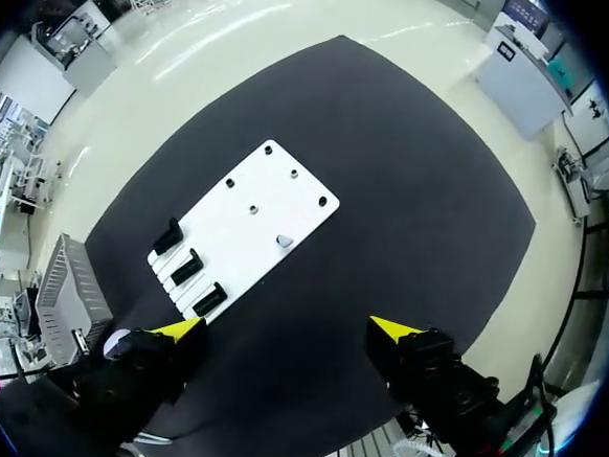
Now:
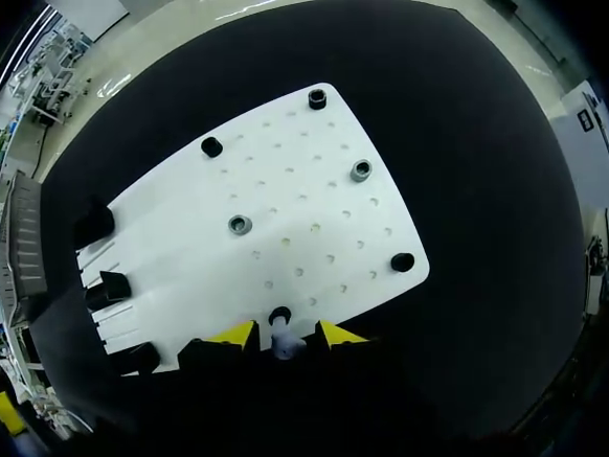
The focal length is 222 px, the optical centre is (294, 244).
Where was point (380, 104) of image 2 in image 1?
[297, 140]
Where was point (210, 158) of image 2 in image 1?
[231, 188]
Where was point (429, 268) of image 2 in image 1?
[338, 201]
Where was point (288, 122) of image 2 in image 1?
[259, 164]
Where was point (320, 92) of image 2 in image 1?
[269, 146]
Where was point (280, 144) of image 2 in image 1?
[260, 174]
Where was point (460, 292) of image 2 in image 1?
[363, 206]
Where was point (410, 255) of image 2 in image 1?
[324, 197]
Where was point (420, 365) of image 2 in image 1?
[359, 247]
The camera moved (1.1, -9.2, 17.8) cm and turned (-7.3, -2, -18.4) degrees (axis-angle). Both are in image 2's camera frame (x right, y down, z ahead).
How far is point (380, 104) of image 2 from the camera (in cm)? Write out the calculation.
In image 1: (297, 140)
Lens distortion: too large to triangulate
Depth ~ 13.6 cm
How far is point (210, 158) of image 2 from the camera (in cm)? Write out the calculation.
In image 1: (231, 188)
Lens distortion: too large to triangulate
Depth ~ 14.2 cm
